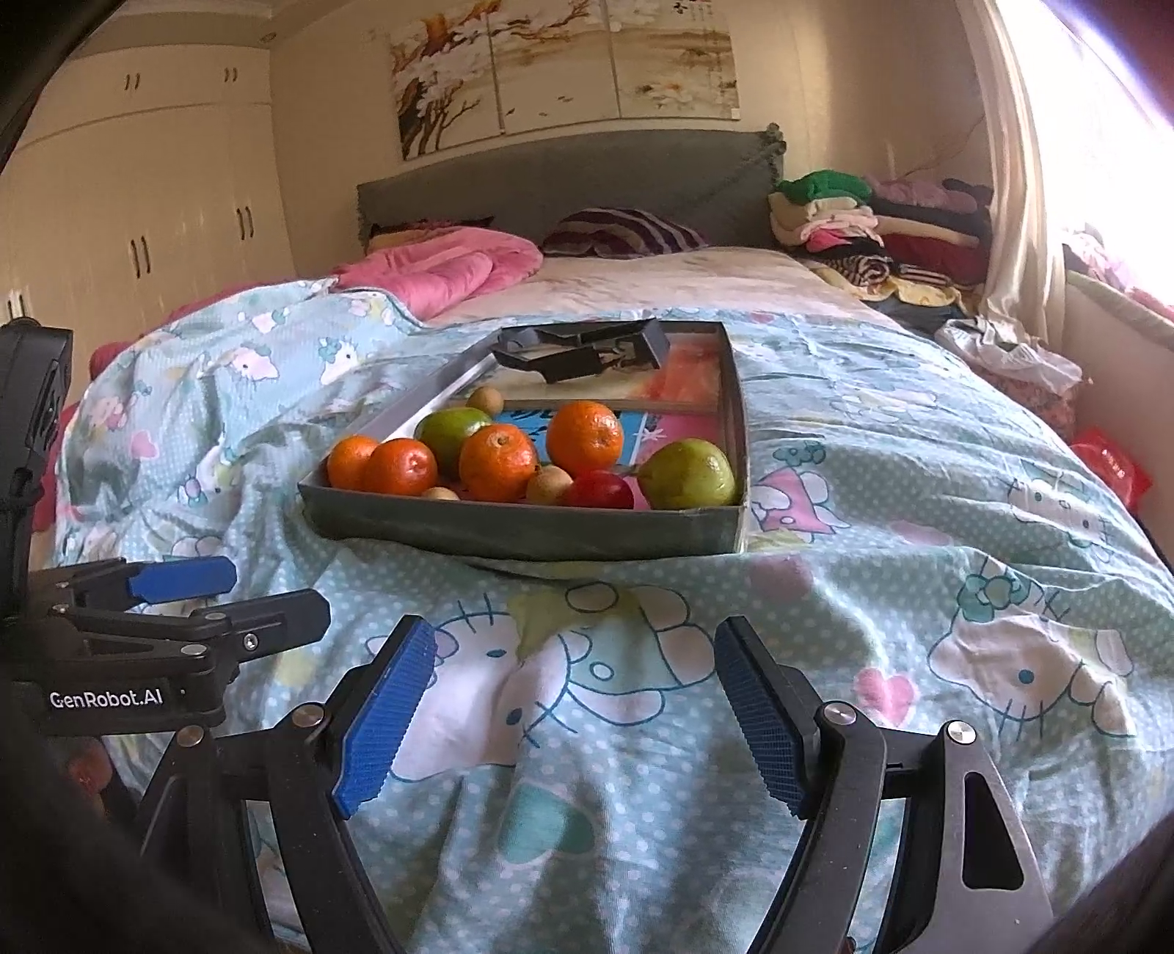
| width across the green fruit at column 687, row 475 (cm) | 4 |
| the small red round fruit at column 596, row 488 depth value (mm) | 193 |
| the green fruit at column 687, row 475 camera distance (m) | 0.16 |
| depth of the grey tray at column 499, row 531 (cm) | 18 |
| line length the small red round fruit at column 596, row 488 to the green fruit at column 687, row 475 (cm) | 4 |
